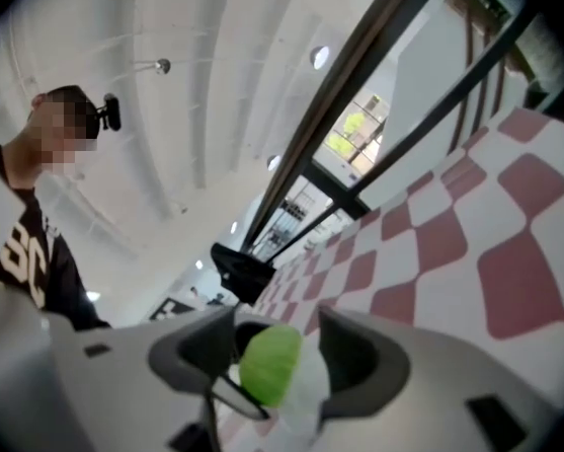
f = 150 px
Does the surface at (367, 138) appear deeper in the image than the surface at (353, 284)?
Yes
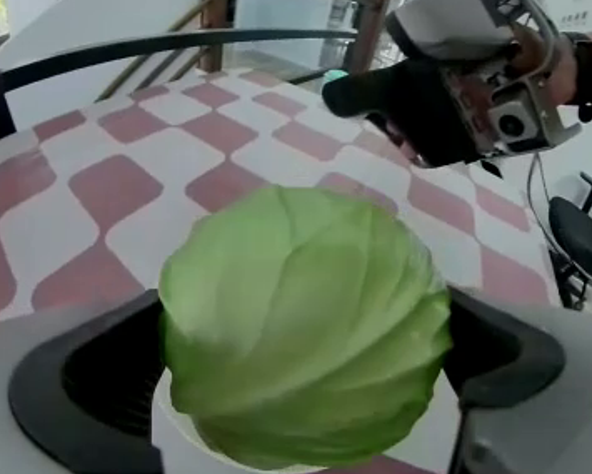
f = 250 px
Does the surface at (187, 55) appear deeper in the image than the surface at (364, 14)?
Yes
